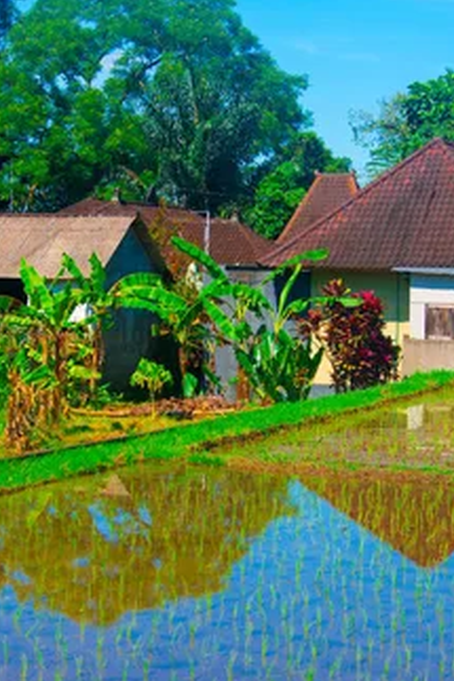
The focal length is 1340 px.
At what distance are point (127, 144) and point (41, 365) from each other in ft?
116

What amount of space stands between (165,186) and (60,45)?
322 inches

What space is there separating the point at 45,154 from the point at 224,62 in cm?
1835

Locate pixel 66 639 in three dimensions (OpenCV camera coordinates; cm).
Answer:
(-87, 163, 730)

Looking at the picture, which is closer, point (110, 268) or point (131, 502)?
point (131, 502)

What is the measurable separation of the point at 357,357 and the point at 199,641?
14718mm

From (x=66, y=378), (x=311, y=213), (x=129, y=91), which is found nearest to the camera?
(x=66, y=378)

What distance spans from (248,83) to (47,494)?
5658 centimetres

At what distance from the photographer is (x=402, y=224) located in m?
26.0

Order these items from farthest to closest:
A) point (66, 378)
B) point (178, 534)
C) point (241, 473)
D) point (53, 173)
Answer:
point (53, 173), point (66, 378), point (241, 473), point (178, 534)

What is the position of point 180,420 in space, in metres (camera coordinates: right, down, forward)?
(-0.61, 1.05, 17.53)

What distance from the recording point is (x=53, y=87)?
54.3m

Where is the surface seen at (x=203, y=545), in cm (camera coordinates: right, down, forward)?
(-17, 150, 988)

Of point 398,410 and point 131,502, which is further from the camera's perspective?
point 398,410

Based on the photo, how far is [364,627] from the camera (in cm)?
775

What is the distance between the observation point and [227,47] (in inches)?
2589

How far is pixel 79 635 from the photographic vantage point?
24.3 feet

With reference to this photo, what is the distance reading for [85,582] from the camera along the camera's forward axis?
28.3 ft

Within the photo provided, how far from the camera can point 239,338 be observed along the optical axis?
19117 millimetres

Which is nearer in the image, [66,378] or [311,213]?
[66,378]

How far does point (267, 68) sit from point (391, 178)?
134 ft

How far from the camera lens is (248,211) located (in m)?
50.4

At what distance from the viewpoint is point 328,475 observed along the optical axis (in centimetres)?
1311
